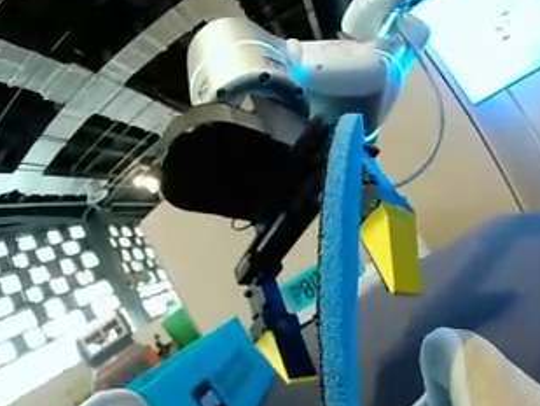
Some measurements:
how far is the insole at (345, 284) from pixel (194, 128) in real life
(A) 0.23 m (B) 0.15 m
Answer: (B)
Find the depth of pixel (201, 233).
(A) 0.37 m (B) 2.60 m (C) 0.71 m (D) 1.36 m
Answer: (B)
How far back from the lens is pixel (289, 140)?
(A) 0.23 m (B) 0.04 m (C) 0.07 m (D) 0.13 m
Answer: (A)
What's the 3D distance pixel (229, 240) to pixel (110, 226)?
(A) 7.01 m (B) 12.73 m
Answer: (A)
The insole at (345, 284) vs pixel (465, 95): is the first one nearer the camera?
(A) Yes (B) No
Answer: (A)
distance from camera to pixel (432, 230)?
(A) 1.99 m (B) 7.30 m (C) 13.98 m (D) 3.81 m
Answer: (A)
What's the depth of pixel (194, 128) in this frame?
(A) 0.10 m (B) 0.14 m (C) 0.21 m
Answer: (C)
